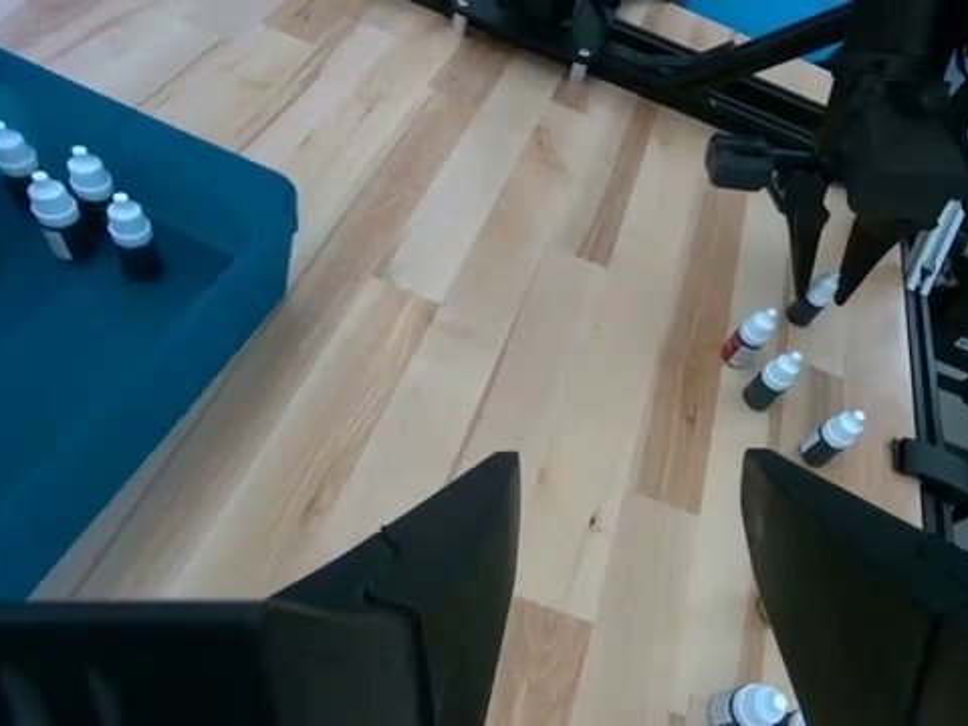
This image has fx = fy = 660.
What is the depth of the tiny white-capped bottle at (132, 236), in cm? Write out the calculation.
Real span ~ 4.6 cm
Endpoints: (118, 192), (146, 278)
Span in the image = sqrt((146 - 118)**2 + (278 - 192)**2) = 90 px
Distance = focal length * real span / span in the image = 660 * 4.6 / 90 = 33.7 cm
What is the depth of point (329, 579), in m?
0.064
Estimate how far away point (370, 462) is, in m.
0.323
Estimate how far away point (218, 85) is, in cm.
44.0
